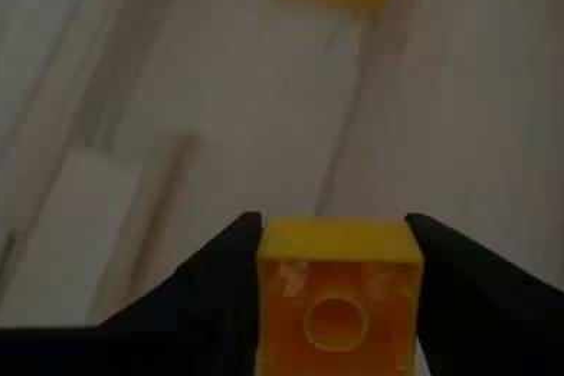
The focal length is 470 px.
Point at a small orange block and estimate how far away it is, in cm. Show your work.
Location: (338, 265)
Opposite edges: (260, 305), (416, 311)
Apparent size = sqrt((416 - 260)^2 + (311 - 305)^2) = 156 px
Actual size: about 2.8 cm
Distance from the camera = focal length * actual size / apparent size = 470 * 2.8 / 156 = 8.4 cm
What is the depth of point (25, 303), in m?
0.232
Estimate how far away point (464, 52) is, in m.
0.260
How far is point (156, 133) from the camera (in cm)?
24.9
